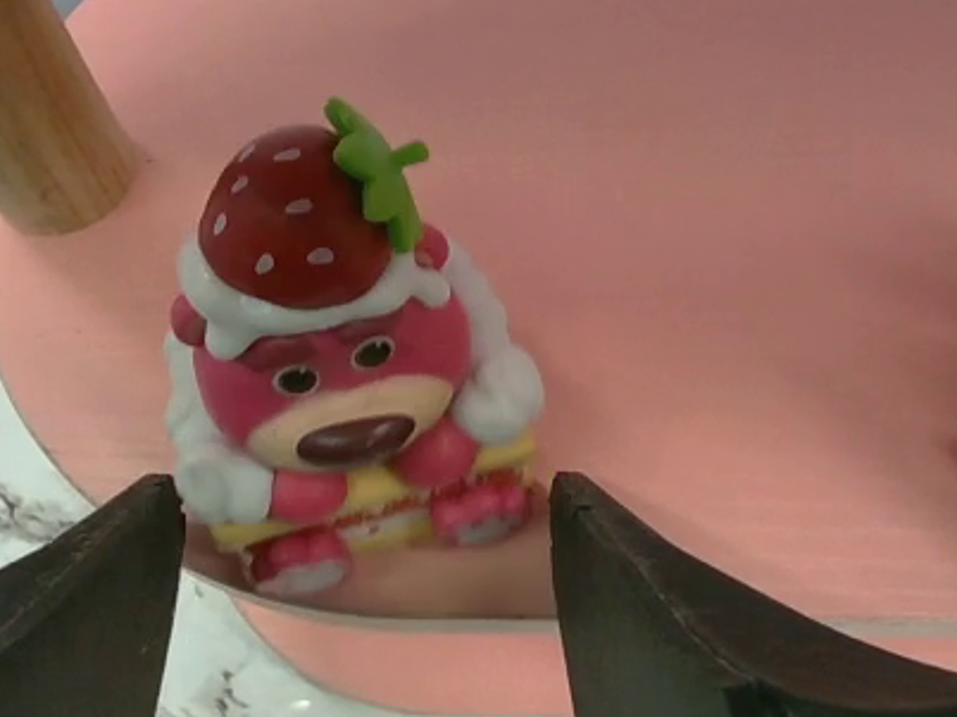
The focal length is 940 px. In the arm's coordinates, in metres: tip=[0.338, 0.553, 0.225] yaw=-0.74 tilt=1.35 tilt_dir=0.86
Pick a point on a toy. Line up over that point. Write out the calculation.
Toy: pixel (355, 401)
Where the gripper would land: (363, 500)
Error right in the image ~ 0.005 m
Error up in the image ~ -0.002 m
Image right, in the arm's axes = (cos(yaw), sin(yaw)) = (cos(-0.74), sin(-0.74)) = (0.738, -0.674)
Image up, in the arm's axes = (-sin(yaw), cos(yaw)) = (0.674, 0.738)
Move = error right * image right + error up * image up = 0.005 * (0.738, -0.674) + (-0.002) * (0.674, 0.738) = (0.002, -0.005) m
Target = tip + move = (0.338, 0.553) + (0.002, -0.005) = (0.340, 0.548) m
Distance to move = sqrt(0.002**2 + (-0.005)**2) = 0.005 m
Lined up already (within 0.02 m)? 0.005 < 0.02, so yes
